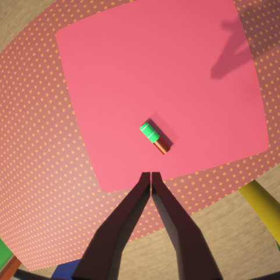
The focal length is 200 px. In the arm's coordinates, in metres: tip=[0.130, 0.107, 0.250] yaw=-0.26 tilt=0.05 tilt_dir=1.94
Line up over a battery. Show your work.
Battery: pixel (155, 138)
Going straight down, the gripper lands at: (155, 139)
Gap right in the image ≈ -0.001 m
Gap up in the image ≈ 0.002 m
Image right, in the arm's axes = (cos(yaw), sin(yaw)) = (cos(-0.26), sin(-0.26)) = (0.966, -0.257)
Image up, in the arm's axes = (-sin(yaw), cos(yaw)) = (0.257, 0.966)
Move = gap right · image right + gap up · image up = -0.001 · (0.966, -0.257) + 0.002 · (0.257, 0.966) = (0.000, 0.002) m
New position = tip + move = (0.130, 0.107) + (0.000, 0.002) = (0.130, 0.109) m
Distance to move = √(0.000² + 0.002²) = 0.002 m
Lined up before the move (within 0.02 m)? 0.002 < 0.02, so yes
